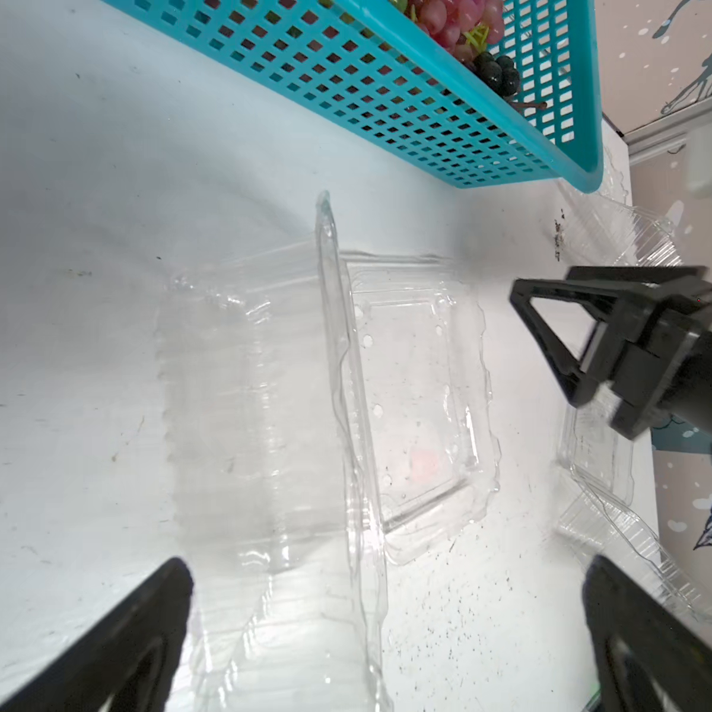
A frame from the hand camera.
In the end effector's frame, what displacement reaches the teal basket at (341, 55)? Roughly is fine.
2 cm to the left, 12 cm up and 17 cm forward.
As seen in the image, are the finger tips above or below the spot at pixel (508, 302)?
Below.
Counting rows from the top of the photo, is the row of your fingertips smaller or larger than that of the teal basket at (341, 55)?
Larger.
